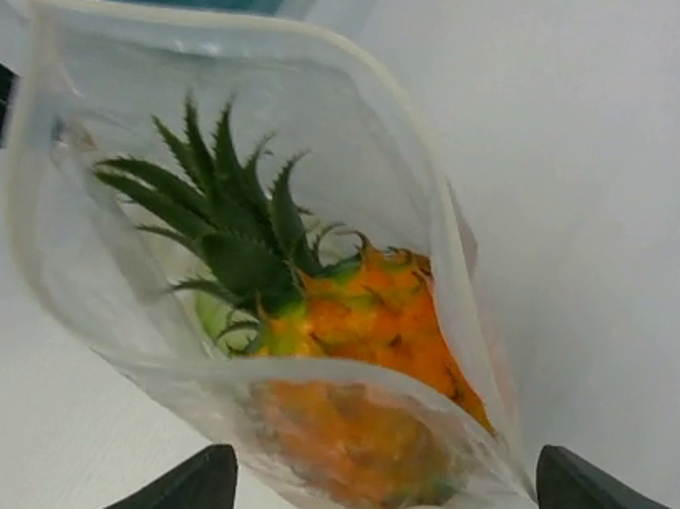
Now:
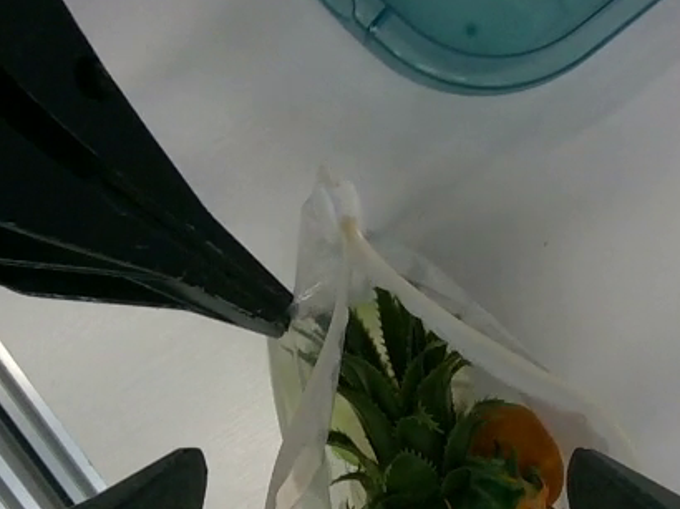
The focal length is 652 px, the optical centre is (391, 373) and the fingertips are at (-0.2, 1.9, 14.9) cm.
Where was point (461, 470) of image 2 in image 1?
[294, 240]
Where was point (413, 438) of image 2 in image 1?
[234, 225]
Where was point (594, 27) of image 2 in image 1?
out of view
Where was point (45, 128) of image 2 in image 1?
out of view
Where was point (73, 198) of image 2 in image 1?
out of view
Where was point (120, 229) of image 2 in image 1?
out of view
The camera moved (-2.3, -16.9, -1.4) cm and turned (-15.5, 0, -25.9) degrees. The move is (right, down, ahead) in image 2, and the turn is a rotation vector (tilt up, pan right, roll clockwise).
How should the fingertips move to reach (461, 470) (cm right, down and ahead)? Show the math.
In image 1: (294, 240)
Lens distortion: small
Without the rotation = (294, 240) rotated by (15.5, 0, 25.9) degrees = (401, 13)
Shift in y = 13 - 470 = -457 px
Pixels from centre = 13 - 373 = -360 px
Depth = (focal length · move down - pixels from centre · move ahead) / shift = (652 · (-16.9) - (-360) · (-1.4)) / (-457) = (-11018.8 - 504) / (-457) = -11522.8 / (-457) = 25.2 cm
Right of the camera = (x - centre x) · depth / focal length = (461 - 391) · 25.2 / 652 = 2.7 cm
Down from the camera = (y - centre y) · depth / focal length = (470 - 373) · 25.2 / 652 = 3.7 cm
Offset = (right, down, depth) - fingertips = (2.7, 3.7, 25.2) - (-0.2, 1.9, 14.9) = (2.9, 1.8, 10.3) cm
Between the fingers? no
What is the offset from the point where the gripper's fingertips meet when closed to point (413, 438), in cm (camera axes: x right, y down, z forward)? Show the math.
In image 1: (234, 225)
Lens distortion: small
Without the rotation = (234, 225) rotated by (15.5, 0, 25.9) degrees = (348, -35)
Shift in y = -35 - 438 = -473 px
Pixels from centre = -35 - 373 = -408 px
Depth = (focal length · move down - pixels from centre · move ahead) / shift = (652 · (-16.9) - (-408) · (-1.4)) / (-473) = (-11018.8 - 571.2) / (-473) = -11590 / (-473) = 24.5 cm
Right of the camera = (x - centre x) · depth / focal length = (413 - 391) · 24.5 / 652 = 0.8 cm
Down from the camera = (y - centre y) · depth / focal length = (438 - 373) · 24.5 / 652 = 2.4 cm
Offset = (right, down, depth) - fingertips = (0.8, 2.4, 24.5) - (-0.2, 1.9, 14.9) = (1.0, 0.5, 9.6) cm
Between the fingers? no
